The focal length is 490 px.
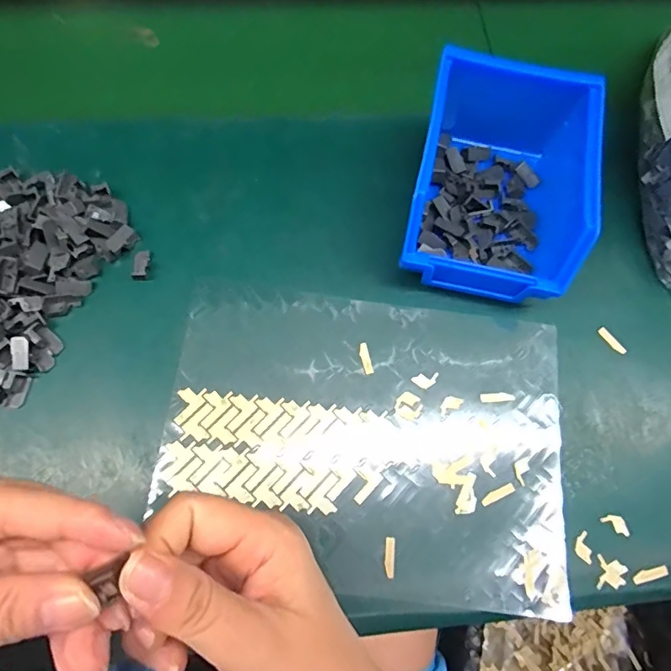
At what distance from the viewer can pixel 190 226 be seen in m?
0.35

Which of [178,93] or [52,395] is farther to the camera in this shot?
[178,93]

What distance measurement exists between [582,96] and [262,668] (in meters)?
0.36

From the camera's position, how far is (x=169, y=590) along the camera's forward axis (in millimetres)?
154

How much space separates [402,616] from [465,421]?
12.0cm

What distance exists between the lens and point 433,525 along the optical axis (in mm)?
293

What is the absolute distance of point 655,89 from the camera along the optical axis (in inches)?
13.55

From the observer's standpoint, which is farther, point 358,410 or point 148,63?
point 148,63

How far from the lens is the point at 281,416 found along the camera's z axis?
31.1 cm

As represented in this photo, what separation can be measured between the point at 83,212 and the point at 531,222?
318 millimetres

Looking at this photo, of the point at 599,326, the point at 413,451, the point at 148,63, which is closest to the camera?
the point at 413,451

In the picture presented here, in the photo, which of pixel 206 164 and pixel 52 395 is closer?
pixel 52 395

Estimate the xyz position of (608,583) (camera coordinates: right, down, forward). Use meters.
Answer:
(0.161, 0.146, 0.287)

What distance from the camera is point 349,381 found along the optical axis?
31.9cm

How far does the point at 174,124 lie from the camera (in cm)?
37.5

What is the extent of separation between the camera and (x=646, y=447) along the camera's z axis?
1.048 ft

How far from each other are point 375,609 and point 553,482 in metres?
0.13

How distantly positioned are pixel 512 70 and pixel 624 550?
1.011 feet

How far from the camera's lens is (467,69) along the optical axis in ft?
1.06

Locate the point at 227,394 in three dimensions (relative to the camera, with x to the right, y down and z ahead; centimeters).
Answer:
(-7.0, 3.8, 31.4)

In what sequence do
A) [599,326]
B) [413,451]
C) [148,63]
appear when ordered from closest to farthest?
1. [413,451]
2. [599,326]
3. [148,63]

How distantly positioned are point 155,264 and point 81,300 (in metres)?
0.05

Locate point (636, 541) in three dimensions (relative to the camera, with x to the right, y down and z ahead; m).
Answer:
(0.184, 0.126, 0.297)
